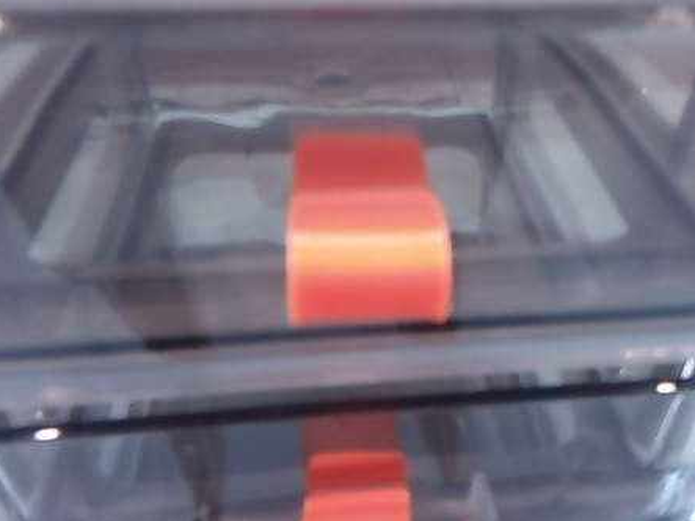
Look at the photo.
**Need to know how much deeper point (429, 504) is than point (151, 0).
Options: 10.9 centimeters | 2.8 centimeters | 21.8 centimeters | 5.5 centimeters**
5.5 centimeters

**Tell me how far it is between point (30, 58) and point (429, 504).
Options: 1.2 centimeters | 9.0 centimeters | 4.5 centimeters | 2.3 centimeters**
9.0 centimeters

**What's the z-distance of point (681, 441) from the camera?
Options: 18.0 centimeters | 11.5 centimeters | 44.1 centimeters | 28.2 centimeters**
11.5 centimeters

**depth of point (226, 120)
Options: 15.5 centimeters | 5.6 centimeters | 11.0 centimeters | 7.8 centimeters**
7.8 centimeters

